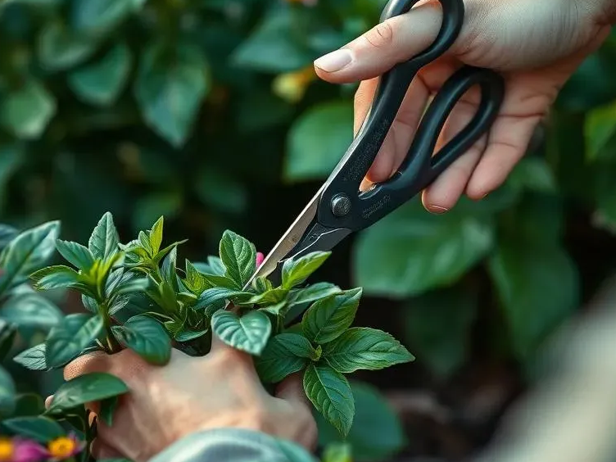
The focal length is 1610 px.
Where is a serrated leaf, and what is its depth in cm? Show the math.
Location: (364, 351)
Endpoints: (322, 351), (409, 351)
Apparent size = 409 − 322 = 87 px
Real size ≈ 4.1 cm
Distance = focal length × real size ÷ apparent size = 1610 × 4.1 ÷ 87 = 75.9 cm
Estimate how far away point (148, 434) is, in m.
0.721
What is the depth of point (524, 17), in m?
0.885
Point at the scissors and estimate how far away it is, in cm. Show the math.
Location: (381, 113)
Endpoints: (275, 284), (464, 7)
Apparent size = √((464 − 275)² + (284 − 7)²) = 335 px
Real size ≈ 17.4 cm
Distance = focal length × real size ÷ apparent size = 1610 × 17.4 ÷ 335 = 83.6 cm
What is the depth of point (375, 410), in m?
1.105
